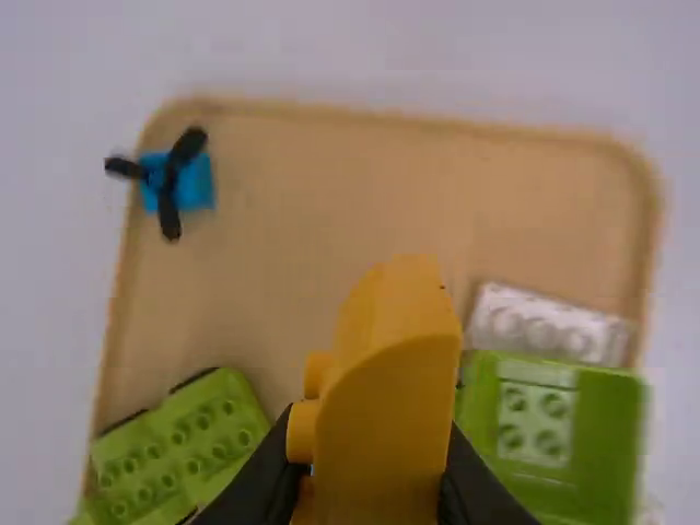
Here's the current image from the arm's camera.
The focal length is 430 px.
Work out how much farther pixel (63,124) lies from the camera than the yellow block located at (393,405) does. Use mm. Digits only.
206
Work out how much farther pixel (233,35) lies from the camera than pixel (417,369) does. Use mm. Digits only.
186
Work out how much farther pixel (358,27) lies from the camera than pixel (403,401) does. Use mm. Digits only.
169
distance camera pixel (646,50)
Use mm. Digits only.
206
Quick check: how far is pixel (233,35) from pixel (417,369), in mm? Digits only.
255
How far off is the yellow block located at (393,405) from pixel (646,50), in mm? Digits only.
231
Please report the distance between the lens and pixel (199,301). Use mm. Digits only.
244
